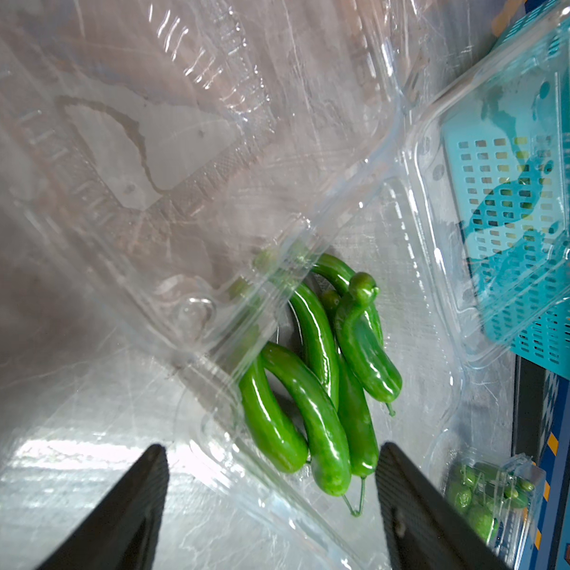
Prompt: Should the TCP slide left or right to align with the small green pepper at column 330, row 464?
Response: To grasp the small green pepper at column 330, row 464, the jaws have to slide right.

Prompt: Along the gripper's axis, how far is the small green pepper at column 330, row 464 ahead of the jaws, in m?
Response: Along the tool axis, the small green pepper at column 330, row 464 sits beyond the tool tip by 0.036 metres.

